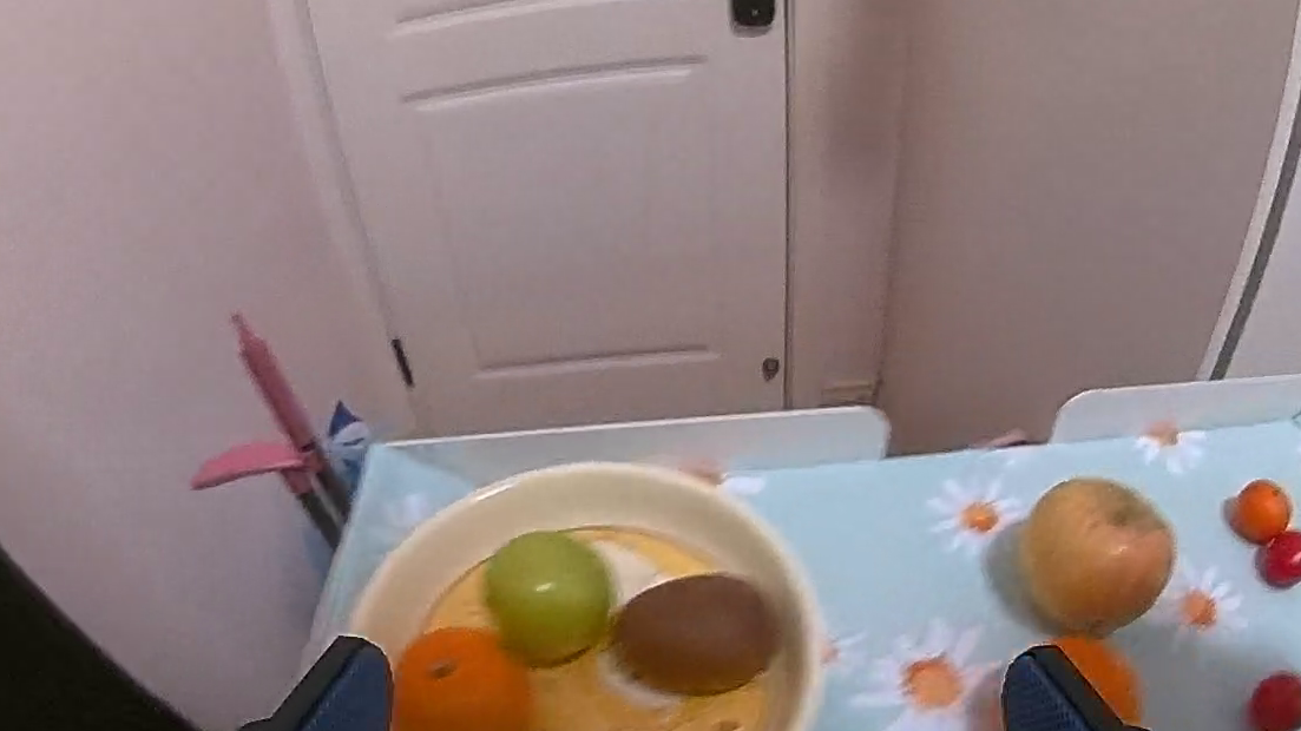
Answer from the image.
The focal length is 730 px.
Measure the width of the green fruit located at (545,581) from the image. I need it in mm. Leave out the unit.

50

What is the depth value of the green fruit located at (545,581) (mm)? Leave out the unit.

278

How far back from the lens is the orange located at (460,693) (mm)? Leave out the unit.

244

